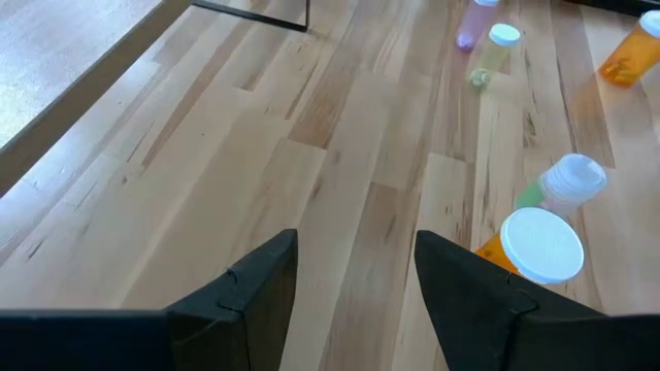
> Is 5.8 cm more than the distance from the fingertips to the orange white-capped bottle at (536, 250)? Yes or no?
No
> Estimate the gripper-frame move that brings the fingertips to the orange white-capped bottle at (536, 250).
Right 10.5 cm, down 4.2 cm, forward 6.8 cm
